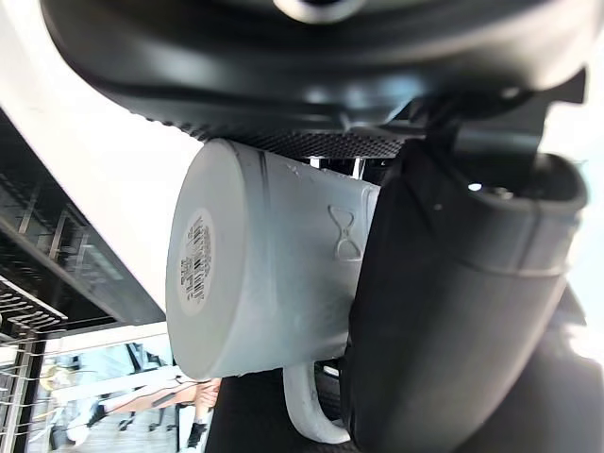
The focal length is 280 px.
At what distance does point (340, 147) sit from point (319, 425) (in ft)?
0.258

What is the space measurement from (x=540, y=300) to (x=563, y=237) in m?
0.012

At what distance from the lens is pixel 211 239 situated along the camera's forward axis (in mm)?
77

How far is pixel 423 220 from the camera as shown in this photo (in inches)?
2.02

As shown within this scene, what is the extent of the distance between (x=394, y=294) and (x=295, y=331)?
28mm

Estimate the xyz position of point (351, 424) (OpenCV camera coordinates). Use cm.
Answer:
(0.9, 4.7, 7.1)

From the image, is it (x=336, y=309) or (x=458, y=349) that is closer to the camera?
(x=458, y=349)

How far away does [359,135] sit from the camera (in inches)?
2.63

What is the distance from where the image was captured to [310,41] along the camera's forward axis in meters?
0.041

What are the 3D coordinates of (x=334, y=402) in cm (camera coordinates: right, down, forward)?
(0.5, 4.6, 8.0)

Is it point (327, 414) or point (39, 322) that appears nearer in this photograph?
point (327, 414)

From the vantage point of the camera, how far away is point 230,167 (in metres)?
0.072

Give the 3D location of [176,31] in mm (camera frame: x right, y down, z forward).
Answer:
(-21, -31, 41)

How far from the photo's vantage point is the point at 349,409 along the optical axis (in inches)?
2.82

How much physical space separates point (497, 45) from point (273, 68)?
3.3 cm

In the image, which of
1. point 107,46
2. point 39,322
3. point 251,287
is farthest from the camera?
point 39,322

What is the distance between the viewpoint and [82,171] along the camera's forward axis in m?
0.283

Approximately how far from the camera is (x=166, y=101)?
51 millimetres

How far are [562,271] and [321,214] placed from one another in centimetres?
5.0

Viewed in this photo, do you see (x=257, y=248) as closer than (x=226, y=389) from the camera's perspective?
Yes

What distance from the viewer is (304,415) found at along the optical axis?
0.260 ft

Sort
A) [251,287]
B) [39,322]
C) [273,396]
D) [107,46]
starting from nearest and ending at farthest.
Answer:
1. [107,46]
2. [251,287]
3. [273,396]
4. [39,322]

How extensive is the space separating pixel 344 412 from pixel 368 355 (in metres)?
0.021
